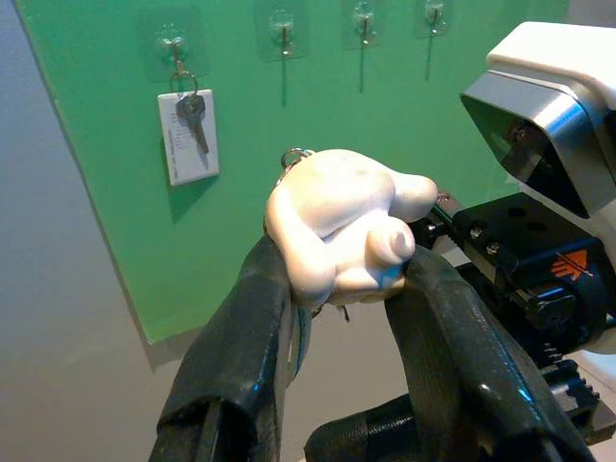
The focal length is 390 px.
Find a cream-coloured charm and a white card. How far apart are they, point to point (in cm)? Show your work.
Cream-coloured charm: at (339, 212), depth ≈ 8.8 cm
White card: at (189, 164), depth ≈ 37.7 cm
Gap across the image ≈ 14.2 cm
Depth gap = 37.7 − 8.8 = 28.9 cm
Distance = √(gap across the image² + depth gap²) = √(14.2² + 28.9²) = 32.2 cm
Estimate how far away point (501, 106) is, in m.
0.099
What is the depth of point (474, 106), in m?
0.112
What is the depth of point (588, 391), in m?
0.116
